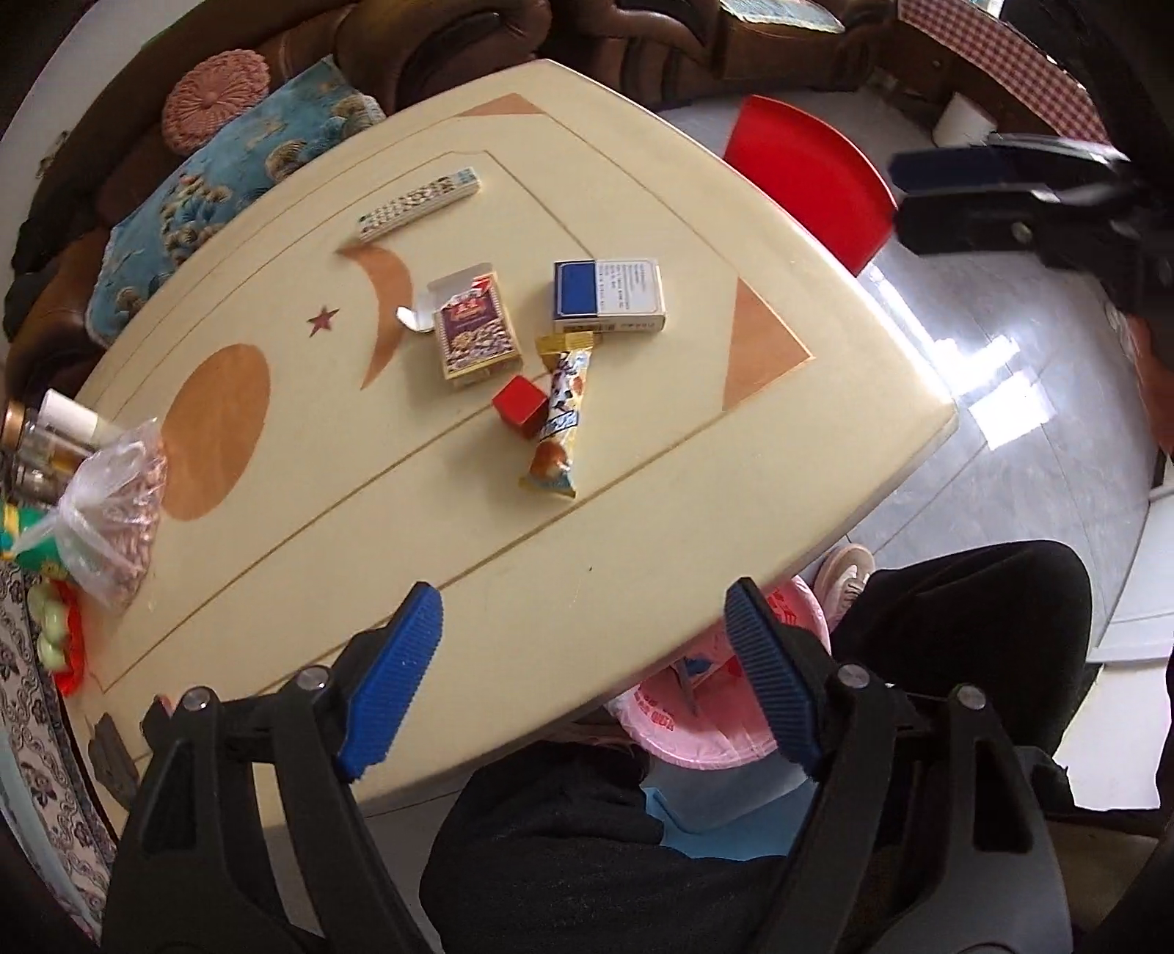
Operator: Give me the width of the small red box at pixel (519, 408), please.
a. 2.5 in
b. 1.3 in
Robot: b.
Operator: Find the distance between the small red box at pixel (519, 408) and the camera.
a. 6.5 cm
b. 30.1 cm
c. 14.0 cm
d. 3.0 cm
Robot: b.
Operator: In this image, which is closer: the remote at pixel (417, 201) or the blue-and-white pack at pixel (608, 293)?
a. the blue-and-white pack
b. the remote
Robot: a.
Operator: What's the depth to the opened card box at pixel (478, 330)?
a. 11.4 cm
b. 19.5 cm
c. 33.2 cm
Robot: c.
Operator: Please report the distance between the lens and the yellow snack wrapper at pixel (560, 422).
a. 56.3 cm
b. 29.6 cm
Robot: b.
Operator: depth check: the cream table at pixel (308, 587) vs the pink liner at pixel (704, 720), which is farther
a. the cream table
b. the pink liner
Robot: b.
